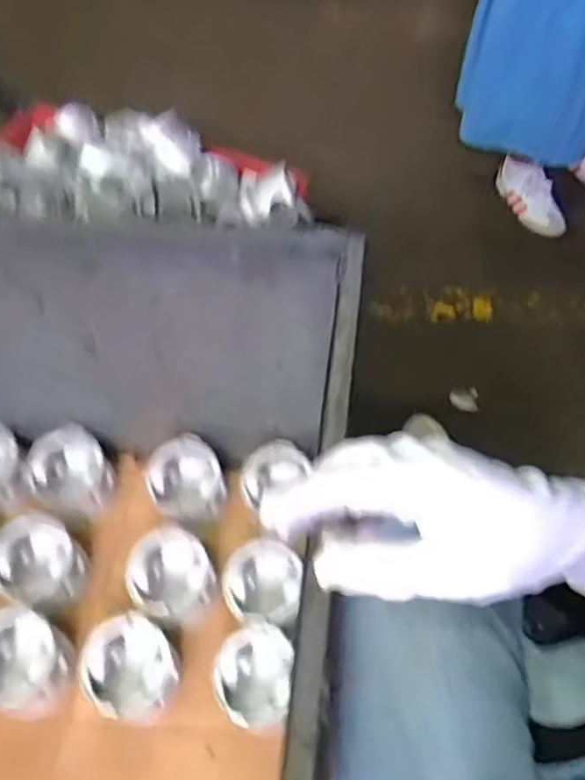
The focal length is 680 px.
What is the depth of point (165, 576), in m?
0.849
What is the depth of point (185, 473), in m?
0.919
